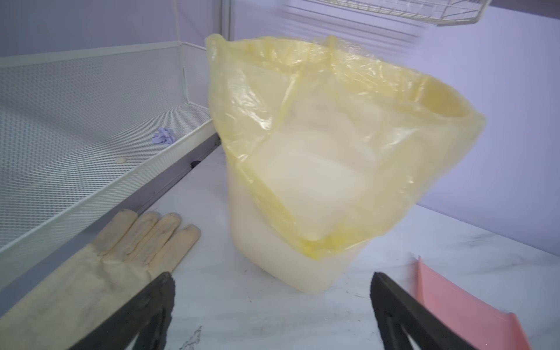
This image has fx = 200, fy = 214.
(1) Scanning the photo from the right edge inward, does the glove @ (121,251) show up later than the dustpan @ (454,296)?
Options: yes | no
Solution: yes
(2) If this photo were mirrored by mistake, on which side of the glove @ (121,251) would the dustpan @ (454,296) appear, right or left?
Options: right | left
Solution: left
